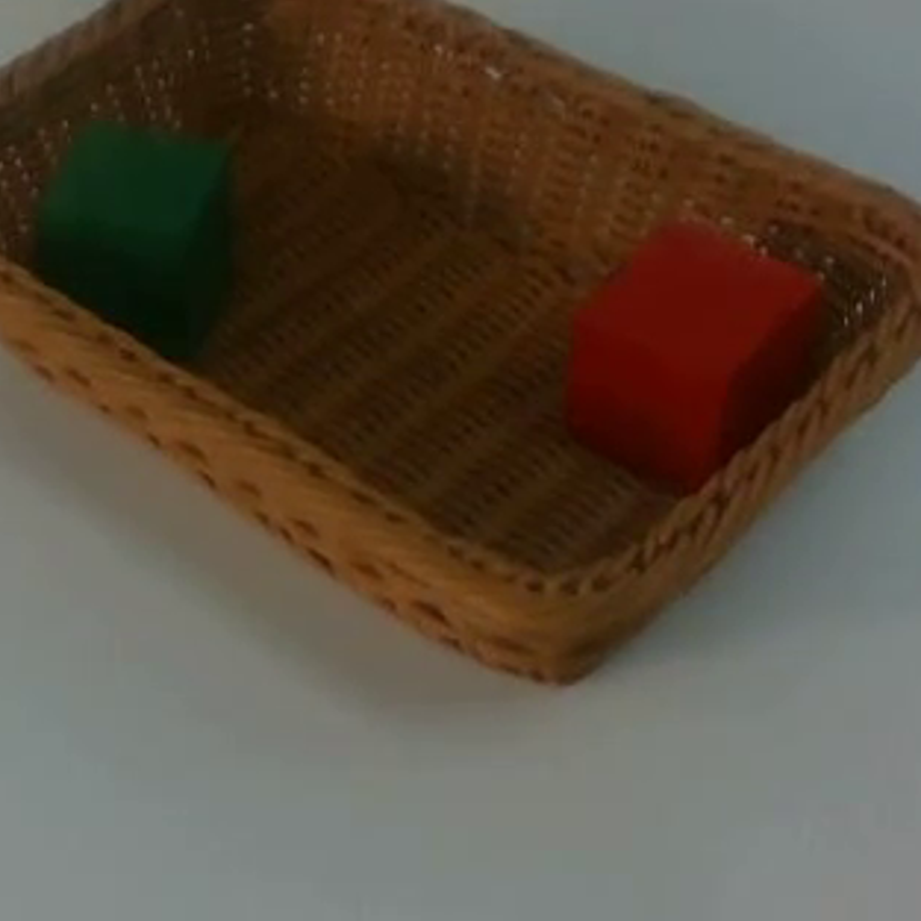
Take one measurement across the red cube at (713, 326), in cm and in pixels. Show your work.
True size ≈ 7.0 cm
Edge pixels: (598, 448), (776, 260)
Size in pixels = sqrt((776 - 598)^2 + (448 - 260)^2) = 259 px
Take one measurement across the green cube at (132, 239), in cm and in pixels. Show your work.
True size ≈ 6.3 cm
Edge pixels: (39, 223), (231, 257)
Size in pixels = sqrt((231 - 39)^2 + (257 - 223)^2) = 195 px
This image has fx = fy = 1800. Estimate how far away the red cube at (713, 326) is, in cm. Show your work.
Depth = focal length * true size / size in pixels = 1800 * 7.0 / 259 = 48.6 cm
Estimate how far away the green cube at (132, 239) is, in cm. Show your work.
Depth = focal length * true size / size in pixels = 1800 * 6.3 / 195 = 58.2 cm
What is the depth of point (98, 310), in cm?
55.9
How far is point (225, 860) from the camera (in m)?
0.464
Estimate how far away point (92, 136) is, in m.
0.560
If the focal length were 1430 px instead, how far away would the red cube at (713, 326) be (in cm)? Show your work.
Depth = focal length * true size / size in pixels = 1430 * 7.0 / 259 = 38.6 cm
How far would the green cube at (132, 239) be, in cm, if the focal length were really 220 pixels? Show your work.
Depth = focal length * true size / size in pixels = 220 * 6.3 / 195 = 7.1 cm
